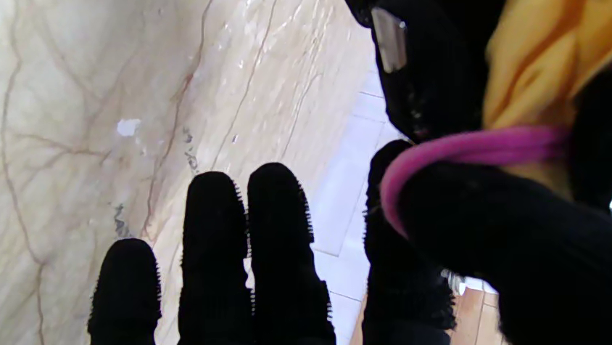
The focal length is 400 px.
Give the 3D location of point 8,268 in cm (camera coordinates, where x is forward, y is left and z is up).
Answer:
(11.8, 9.3, -3.0)

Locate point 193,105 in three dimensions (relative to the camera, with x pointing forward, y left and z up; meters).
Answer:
(0.197, 0.055, 0.032)

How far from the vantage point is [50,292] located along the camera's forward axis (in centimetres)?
13.7

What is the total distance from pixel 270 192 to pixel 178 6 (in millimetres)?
100

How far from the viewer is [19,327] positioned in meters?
0.13

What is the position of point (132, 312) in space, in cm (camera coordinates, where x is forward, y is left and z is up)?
(10.8, 5.0, -4.0)

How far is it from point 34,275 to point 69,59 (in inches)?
2.83

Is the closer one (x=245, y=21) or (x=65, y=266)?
(x=65, y=266)

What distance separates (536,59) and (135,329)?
0.12m

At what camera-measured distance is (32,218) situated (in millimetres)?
123

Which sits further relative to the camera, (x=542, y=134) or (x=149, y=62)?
(x=149, y=62)

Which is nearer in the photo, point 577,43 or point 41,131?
point 577,43

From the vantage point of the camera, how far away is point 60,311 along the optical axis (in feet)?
0.47

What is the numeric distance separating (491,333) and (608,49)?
468mm

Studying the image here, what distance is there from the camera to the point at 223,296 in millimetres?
102

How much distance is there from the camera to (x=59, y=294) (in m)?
0.14

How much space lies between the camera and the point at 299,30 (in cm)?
31.3

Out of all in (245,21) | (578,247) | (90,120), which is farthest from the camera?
(245,21)

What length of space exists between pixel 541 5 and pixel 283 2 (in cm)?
21.2

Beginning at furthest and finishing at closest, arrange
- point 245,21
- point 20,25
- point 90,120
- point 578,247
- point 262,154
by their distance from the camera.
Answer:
point 262,154
point 245,21
point 90,120
point 20,25
point 578,247

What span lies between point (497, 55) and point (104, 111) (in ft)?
0.41

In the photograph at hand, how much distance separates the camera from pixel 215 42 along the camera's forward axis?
20.0cm

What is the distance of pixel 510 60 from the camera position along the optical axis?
0.08 m
